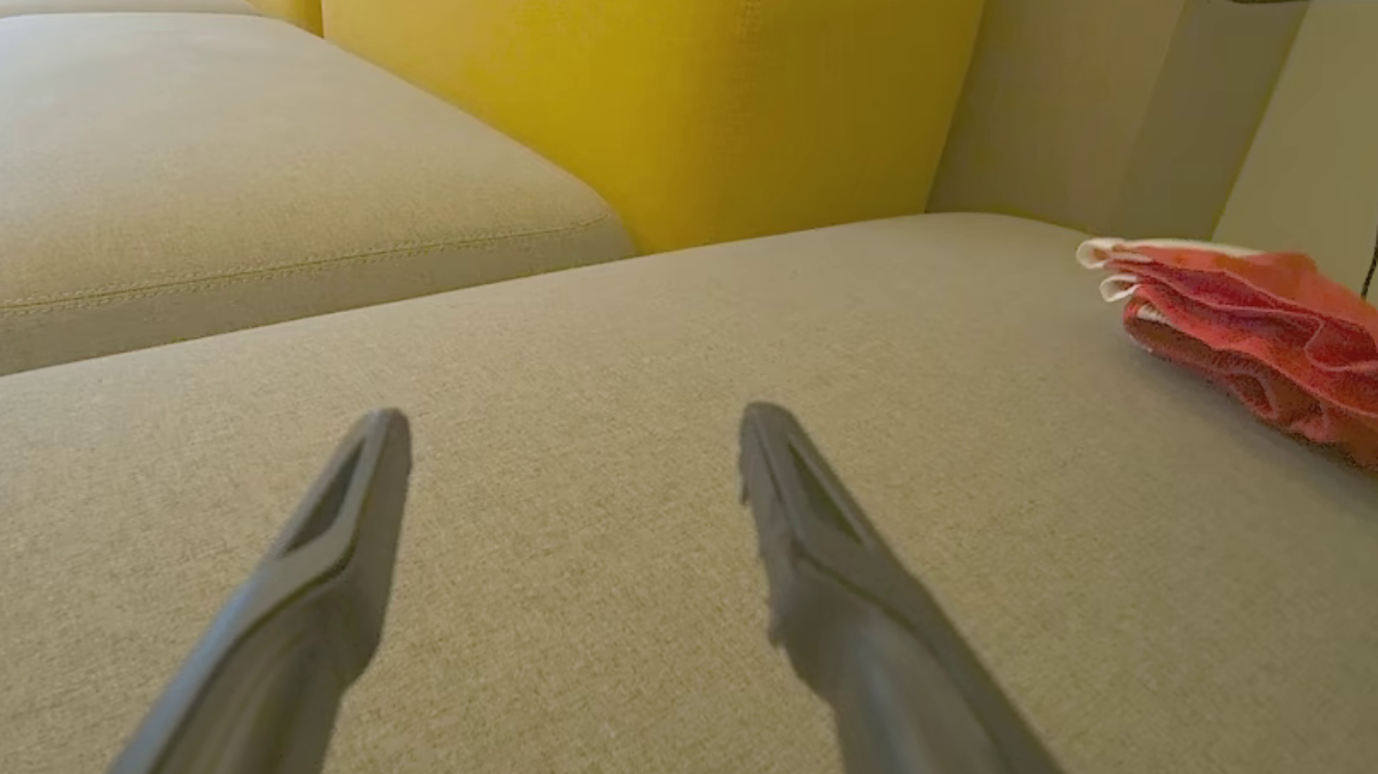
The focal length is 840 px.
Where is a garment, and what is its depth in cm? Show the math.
Position in the image: (1370, 389)
Opposite edges: (1287, 432), (1363, 302)
Span in pixels = √((1363 - 1287)² + (432 - 302)²) = 151 px
Physical span ≈ 6.2 cm
Depth = focal length · physical span / span in pixels = 840 · 6.2 / 151 = 34.5 cm
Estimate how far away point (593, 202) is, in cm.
75.3
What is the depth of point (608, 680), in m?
0.222
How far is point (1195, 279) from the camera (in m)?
0.373
